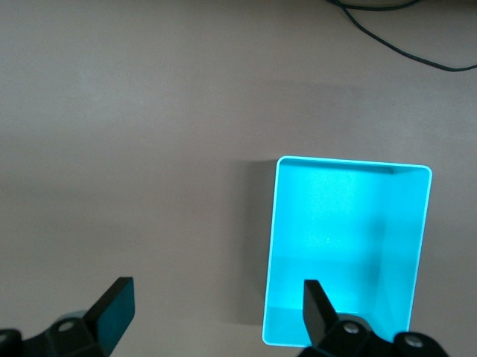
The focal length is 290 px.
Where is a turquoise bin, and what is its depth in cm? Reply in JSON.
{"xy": [346, 249], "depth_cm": 54.7}
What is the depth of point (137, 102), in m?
0.512
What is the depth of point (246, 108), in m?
0.508
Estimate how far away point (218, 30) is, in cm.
49.4
